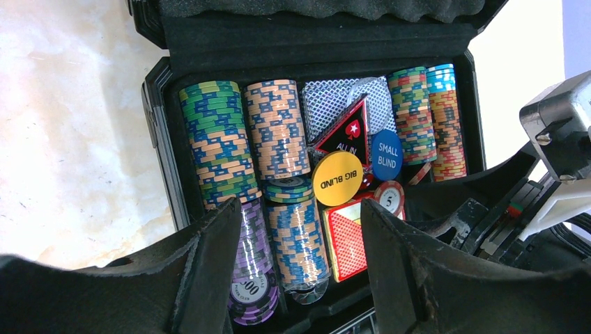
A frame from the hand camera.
In this photo, of the spot at (311,122) and the spot at (91,232), the one closer to the camera is the spot at (91,232).
Going straight from the spot at (289,230) to the spot at (312,41) covers 132 mm.
The actual distance between the spot at (436,197) and the spot at (154,236) is close to 231 mm.
